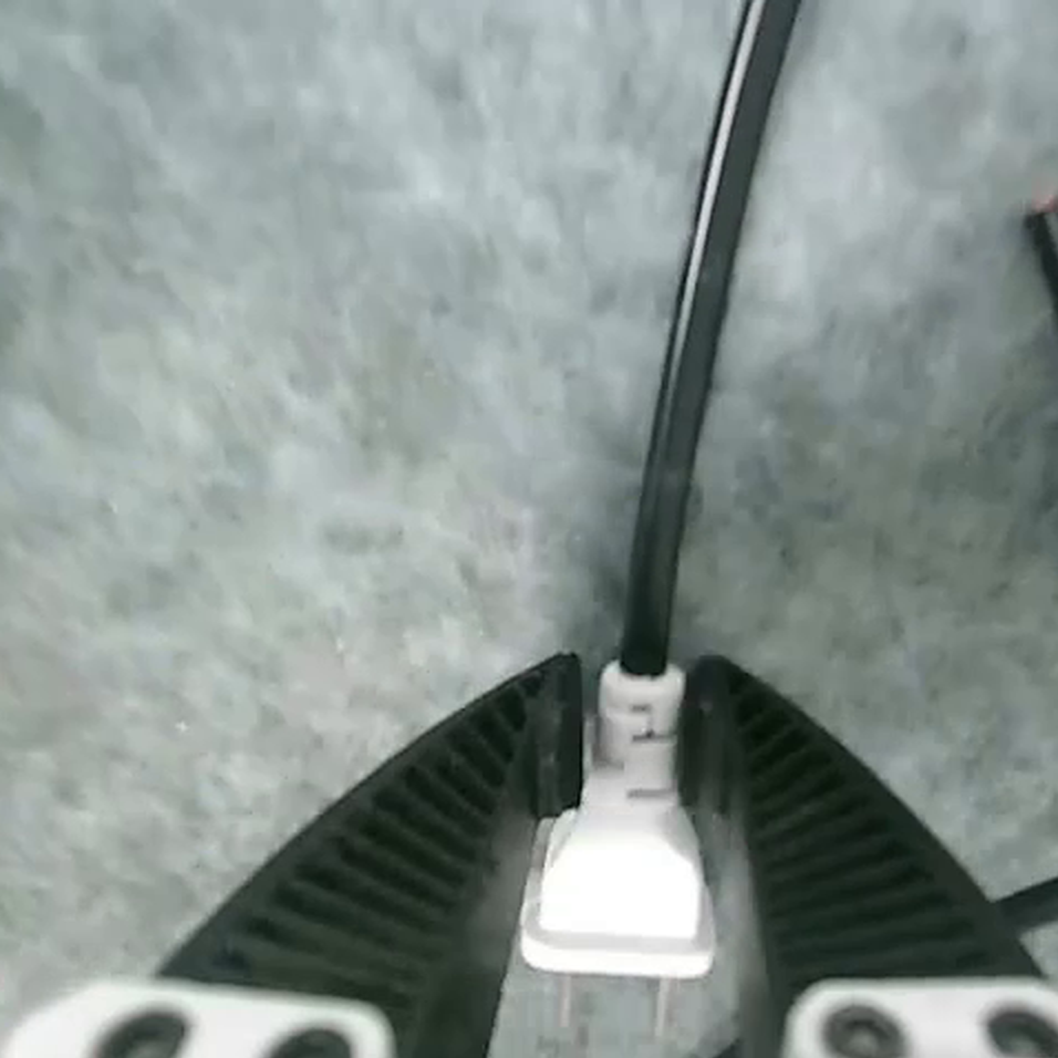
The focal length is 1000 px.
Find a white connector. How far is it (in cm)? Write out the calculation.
Position in the image: (614, 901)
Edges: (617, 662), (617, 974)
Size in pixels = 974 - 662 = 312 px
Real size: about 3.7 cm
Depth = focal length * real size / size in pixels = 1000 * 3.7 / 312 = 11.9 cm
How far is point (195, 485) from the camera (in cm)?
12.2
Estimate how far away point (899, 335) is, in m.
0.113
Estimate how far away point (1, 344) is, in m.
0.116
